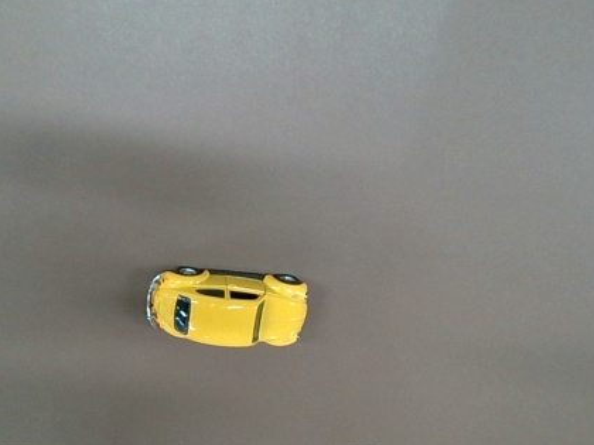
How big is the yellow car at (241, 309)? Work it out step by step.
Real size ≈ 10.8 cm
Edges: (147, 302), (306, 314)
Size in the image = √((306 − 147)² + (314 − 302)²) = 159 px
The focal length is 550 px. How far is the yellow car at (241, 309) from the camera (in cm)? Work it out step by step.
Depth = focal length × real size ÷ size in the image = 550 × 10.8 ÷ 159 = 37.4 cm
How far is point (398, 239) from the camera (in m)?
0.39
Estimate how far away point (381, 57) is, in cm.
34.2
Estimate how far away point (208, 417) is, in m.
0.42
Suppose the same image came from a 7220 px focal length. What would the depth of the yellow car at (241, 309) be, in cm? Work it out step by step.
Depth = focal length × real size ÷ size in the image = 7220 × 10.8 ÷ 159 = 490.4 cm
